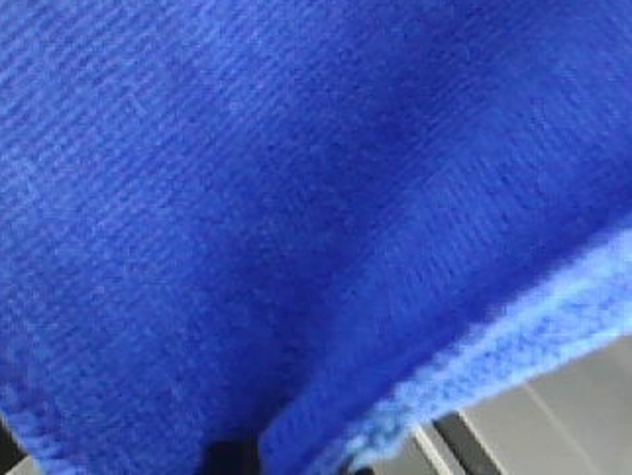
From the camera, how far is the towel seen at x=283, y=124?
approximately 0.125 meters
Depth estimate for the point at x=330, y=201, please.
approximately 0.127 meters
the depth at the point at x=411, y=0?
approximately 0.130 meters
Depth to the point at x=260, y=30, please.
approximately 0.122 meters
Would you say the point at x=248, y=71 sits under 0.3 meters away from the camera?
yes
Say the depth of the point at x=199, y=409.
approximately 0.120 meters
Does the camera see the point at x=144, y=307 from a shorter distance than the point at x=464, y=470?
yes
